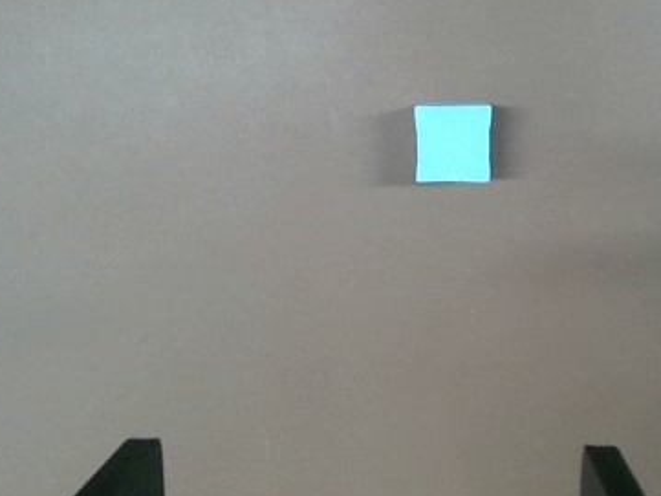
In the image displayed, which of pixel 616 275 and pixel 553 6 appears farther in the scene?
pixel 616 275

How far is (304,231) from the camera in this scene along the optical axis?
63.9 centimetres

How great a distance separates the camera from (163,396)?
0.693m

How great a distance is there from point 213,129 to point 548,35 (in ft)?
0.981

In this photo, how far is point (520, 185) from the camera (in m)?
0.600

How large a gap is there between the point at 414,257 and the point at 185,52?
266 millimetres

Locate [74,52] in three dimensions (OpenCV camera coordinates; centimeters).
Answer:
(-22.1, -17.1, 63.9)

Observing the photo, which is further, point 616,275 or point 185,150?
point 185,150

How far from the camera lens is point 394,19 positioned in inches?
23.17

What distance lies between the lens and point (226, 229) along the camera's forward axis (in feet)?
2.133

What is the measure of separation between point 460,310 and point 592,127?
0.648 ft

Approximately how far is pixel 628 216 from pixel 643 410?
0.181 metres

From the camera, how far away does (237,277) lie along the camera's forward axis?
65.8 centimetres

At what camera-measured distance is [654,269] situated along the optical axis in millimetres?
596

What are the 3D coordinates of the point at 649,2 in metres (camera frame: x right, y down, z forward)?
(0.263, -0.203, 0.551)

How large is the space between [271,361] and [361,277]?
11.7cm

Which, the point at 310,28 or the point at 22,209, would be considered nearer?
the point at 310,28

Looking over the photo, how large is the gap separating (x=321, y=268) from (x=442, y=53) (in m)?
0.216

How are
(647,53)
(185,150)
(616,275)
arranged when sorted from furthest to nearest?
(185,150)
(616,275)
(647,53)

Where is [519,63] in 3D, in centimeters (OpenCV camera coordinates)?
(15.9, -15.6, 57.9)

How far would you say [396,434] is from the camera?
665mm

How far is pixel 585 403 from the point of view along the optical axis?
2.068ft

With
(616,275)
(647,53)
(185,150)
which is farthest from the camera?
(185,150)
